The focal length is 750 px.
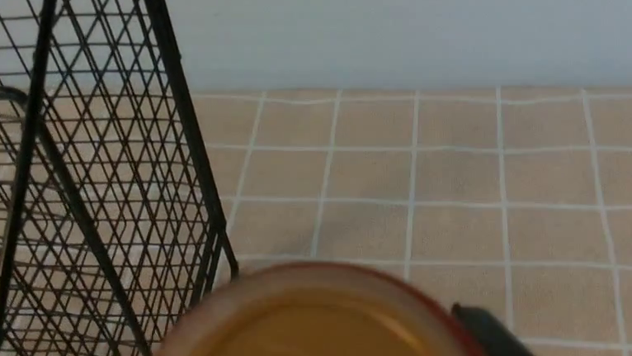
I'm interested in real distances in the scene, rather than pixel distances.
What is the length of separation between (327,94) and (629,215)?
0.19 m

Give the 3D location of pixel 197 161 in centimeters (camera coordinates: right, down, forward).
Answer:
(-5.3, -0.7, 33.7)

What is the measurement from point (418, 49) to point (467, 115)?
0.05 m

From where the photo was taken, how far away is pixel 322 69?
0.48 m

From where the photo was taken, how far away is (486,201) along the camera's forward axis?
406mm

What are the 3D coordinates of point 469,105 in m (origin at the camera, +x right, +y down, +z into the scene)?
(0.095, -0.045, 0.461)

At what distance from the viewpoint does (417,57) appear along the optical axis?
467 mm

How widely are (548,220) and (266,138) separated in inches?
6.80

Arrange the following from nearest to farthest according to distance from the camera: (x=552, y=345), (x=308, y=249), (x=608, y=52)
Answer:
(x=552, y=345) < (x=308, y=249) < (x=608, y=52)

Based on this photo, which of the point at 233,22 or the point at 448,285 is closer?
the point at 448,285

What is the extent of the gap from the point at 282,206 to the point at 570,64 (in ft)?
0.65

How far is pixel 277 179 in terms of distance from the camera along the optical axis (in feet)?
1.42

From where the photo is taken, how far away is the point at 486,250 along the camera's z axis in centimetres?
38.3

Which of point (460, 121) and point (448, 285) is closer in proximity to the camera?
point (448, 285)

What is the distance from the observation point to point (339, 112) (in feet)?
1.54

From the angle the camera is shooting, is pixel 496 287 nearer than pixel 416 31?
Yes

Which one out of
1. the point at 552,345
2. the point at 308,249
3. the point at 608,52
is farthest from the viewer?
the point at 608,52

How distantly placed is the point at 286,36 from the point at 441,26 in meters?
0.10

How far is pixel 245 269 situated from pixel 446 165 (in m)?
0.13

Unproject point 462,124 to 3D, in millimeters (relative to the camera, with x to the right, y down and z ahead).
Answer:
(88, -32, 450)

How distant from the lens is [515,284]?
1.203ft

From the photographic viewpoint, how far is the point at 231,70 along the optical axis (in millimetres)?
492

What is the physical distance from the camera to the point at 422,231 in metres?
0.40
